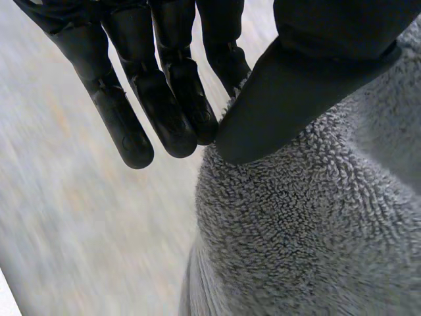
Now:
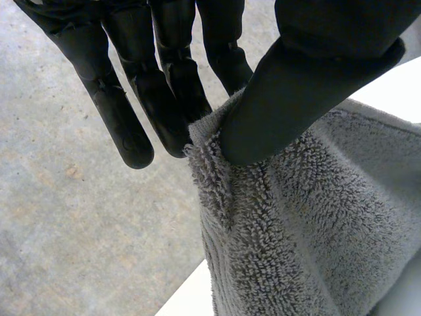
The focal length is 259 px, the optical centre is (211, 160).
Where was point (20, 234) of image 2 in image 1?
[65, 218]
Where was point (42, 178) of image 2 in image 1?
[104, 165]
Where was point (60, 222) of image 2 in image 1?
[106, 217]
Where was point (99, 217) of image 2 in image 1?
[147, 224]
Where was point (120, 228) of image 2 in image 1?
[165, 243]
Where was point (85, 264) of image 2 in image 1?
[117, 273]
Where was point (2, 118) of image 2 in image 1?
[87, 96]
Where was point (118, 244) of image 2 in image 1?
[158, 261]
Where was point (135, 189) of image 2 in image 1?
[193, 205]
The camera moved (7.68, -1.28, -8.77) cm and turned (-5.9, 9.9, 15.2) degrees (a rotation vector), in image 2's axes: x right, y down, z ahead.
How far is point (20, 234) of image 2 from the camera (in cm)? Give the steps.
Match in image 1: (65, 218)
Lens distortion: small
With the camera's turn undone = (65, 218) rotated by (5.9, -9.9, -15.2) degrees = (24, 241)
Parallax in y = 241 − 234 = 7 px, too small to triangulate
Estimated depth ≈ 58.8 cm
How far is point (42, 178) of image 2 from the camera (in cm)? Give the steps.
Match in image 1: (104, 165)
Lens distortion: small
With the camera's turn undone = (104, 165) rotated by (5.9, -9.9, -15.2) degrees = (50, 174)
Parallax in x = 50 − 42 = 8 px, too small to triangulate
Estimated depth ≈ 61.0 cm
